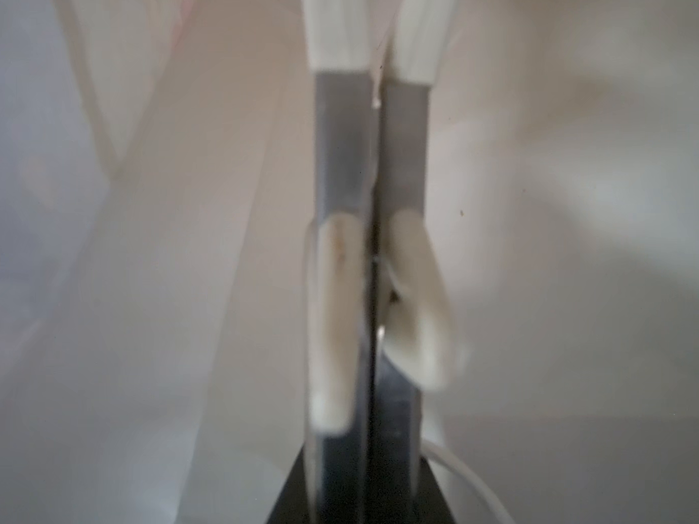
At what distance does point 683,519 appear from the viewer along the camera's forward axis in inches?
7.57

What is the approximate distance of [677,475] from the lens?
0.648ft

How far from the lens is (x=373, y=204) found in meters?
0.068

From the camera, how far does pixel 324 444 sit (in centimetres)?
6.5

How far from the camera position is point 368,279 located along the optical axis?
2.67 inches

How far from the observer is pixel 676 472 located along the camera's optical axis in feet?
0.650

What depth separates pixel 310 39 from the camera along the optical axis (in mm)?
61

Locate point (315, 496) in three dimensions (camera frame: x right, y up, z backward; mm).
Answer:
(-6, -42, -66)

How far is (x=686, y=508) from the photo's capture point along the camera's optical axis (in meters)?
0.192

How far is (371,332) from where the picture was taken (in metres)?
0.067
